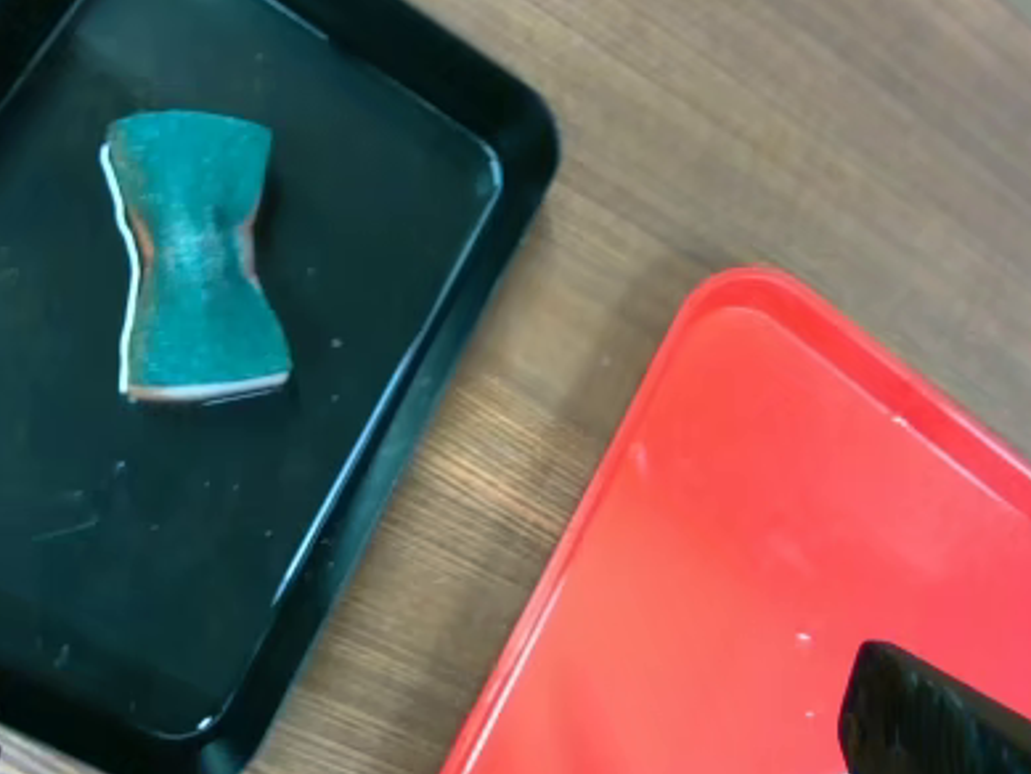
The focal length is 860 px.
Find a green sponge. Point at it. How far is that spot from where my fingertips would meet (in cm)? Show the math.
Where the fingertips would meet: at (407, 692), depth ~ 9.5 cm
Green sponge: at (205, 348), depth ~ 27.8 cm
Ahead = object depth - fingertip depth = 27.8 - 9.5 = 18.3 cm
Right of the fingertips ~ -6.7 cm
Down from the fingertips ~ -4.6 cm
Total distance = sqrt(ahead**2 + right**2 + down**2) = sqrt(18.3**2 + (-6.7)**2 + (-4.6)**2) = 20.0 cm
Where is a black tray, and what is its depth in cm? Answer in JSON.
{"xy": [123, 539], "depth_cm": 29.4}
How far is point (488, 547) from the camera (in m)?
0.334
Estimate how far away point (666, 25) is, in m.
0.388
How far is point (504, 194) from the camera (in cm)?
34.4
